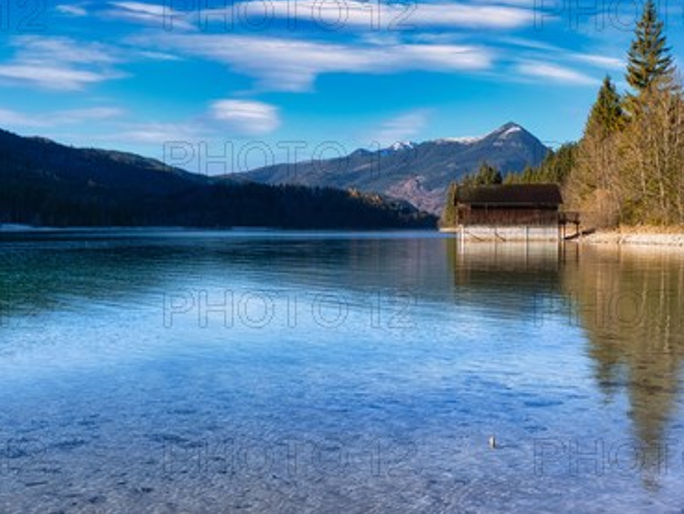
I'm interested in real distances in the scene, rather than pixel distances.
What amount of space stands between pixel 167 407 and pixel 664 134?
7781 centimetres

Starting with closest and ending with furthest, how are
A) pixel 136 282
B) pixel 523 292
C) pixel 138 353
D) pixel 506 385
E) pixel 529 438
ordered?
pixel 529 438 → pixel 506 385 → pixel 138 353 → pixel 523 292 → pixel 136 282

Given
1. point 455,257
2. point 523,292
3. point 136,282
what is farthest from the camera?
point 455,257

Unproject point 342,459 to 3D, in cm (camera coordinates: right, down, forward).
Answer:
(0, 245, 929)

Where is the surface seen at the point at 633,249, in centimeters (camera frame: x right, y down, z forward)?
(2641, -70, 6805)

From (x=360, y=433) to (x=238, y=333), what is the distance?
979 centimetres

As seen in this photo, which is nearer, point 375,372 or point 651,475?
point 651,475

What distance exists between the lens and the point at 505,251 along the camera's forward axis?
6960cm

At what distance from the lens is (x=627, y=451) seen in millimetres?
9440

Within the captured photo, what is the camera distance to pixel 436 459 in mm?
9287

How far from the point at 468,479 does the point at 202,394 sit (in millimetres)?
5795

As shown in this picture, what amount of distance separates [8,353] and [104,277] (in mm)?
21485

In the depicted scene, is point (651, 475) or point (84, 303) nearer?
point (651, 475)

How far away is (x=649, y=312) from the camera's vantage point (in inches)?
891

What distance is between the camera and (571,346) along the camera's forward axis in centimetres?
1715

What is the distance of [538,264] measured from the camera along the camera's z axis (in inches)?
1904

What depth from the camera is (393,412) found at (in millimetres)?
11553

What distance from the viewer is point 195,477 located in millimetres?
8602

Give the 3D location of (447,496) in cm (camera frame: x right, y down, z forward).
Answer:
(111, 249, 801)

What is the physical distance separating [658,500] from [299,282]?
89.3 feet

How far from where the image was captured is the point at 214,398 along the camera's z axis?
41.4 ft

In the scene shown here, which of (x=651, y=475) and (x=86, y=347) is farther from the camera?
(x=86, y=347)

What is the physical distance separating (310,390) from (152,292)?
19.2 metres
